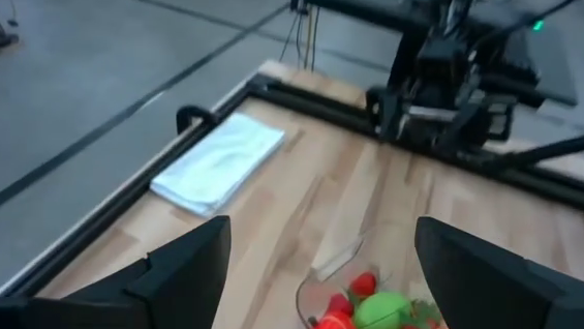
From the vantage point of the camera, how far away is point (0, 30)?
2.502m

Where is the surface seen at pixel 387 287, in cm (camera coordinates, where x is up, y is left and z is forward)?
(-16.3, -12.6, 43.9)

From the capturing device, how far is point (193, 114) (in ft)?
2.042

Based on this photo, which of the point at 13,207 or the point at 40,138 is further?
the point at 40,138

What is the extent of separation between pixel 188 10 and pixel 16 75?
1636 mm

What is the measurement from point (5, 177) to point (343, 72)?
7.051 ft

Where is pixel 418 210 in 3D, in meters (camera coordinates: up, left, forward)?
(-0.075, -0.206, 0.545)

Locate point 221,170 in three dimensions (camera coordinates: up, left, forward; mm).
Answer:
(-10, 116, 551)

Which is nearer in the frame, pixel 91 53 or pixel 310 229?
pixel 310 229

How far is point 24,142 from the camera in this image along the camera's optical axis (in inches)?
70.44

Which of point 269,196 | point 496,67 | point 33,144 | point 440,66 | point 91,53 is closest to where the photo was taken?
point 440,66

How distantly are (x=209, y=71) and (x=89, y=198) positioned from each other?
1311 millimetres

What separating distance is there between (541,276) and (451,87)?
0.412 m

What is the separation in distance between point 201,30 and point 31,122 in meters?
1.632

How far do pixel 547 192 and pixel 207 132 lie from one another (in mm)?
627

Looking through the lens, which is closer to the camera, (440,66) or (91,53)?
(440,66)

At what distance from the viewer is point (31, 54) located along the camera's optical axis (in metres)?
2.429

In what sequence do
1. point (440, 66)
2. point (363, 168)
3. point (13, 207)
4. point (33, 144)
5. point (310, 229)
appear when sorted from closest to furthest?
point (440, 66), point (310, 229), point (363, 168), point (13, 207), point (33, 144)

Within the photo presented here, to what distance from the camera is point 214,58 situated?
2678mm

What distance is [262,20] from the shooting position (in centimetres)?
334.6

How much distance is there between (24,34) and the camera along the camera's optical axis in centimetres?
262.0

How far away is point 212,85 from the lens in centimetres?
239.1

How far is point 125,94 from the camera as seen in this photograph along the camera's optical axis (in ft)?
7.189
